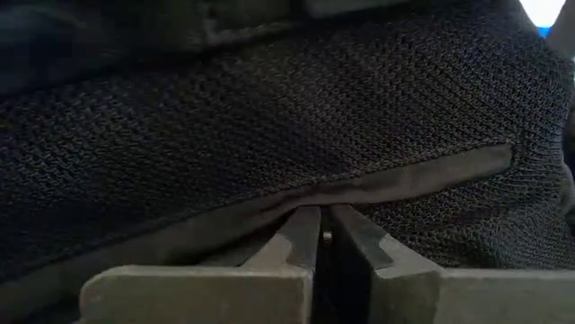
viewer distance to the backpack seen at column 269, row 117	3.8 inches
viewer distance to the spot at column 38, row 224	3.6 inches
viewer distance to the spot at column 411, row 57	3.9 inches
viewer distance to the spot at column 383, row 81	3.9 inches
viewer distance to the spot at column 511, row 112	4.3 inches
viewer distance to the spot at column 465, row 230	4.3 inches
